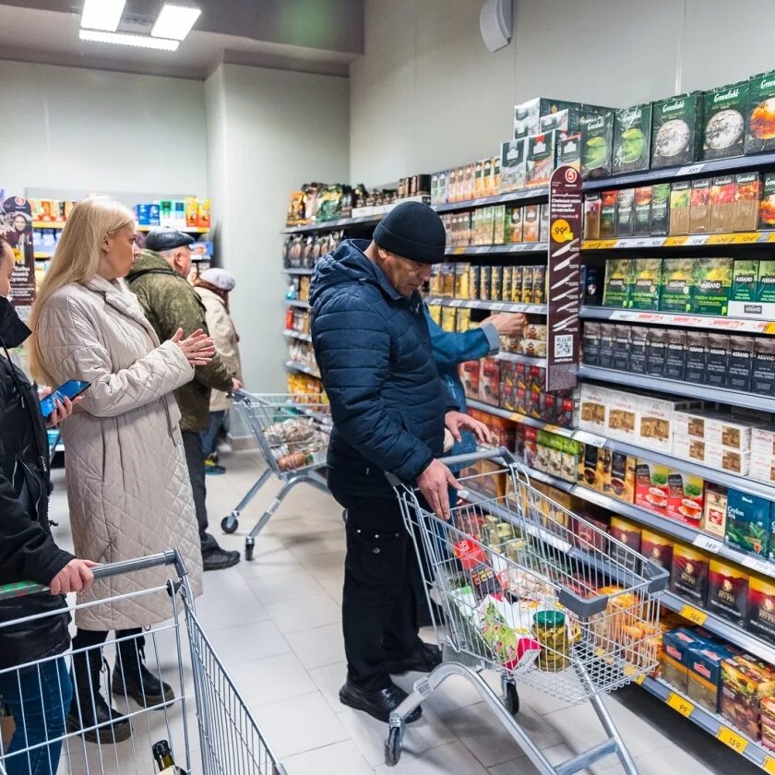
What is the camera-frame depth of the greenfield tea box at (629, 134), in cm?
309.0
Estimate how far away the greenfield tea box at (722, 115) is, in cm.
273.4
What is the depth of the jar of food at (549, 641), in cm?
221.5
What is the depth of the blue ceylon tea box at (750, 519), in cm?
275.6
